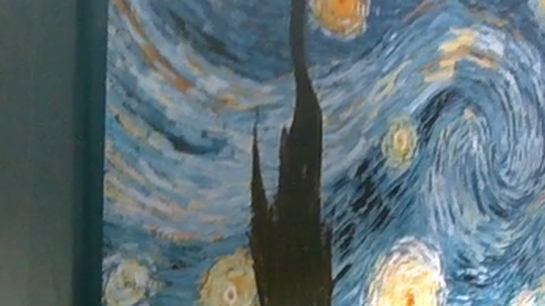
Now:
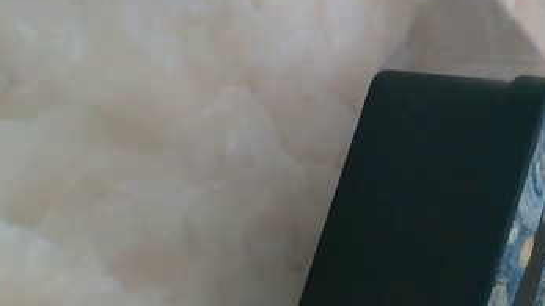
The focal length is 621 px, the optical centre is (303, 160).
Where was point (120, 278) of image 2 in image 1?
out of view
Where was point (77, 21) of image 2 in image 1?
out of view
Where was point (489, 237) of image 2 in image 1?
out of view
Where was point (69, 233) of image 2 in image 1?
out of view
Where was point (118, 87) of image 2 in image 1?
out of view
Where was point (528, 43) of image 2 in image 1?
out of view
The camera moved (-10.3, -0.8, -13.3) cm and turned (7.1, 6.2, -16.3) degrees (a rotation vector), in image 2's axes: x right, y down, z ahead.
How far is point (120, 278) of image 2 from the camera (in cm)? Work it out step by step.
Match in image 1: out of view, so can't triangulate
Estimated depth ≈ 18.5 cm
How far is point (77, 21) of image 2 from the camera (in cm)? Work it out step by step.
Match in image 1: out of view, so can't triangulate
Estimated depth ≈ 16.2 cm
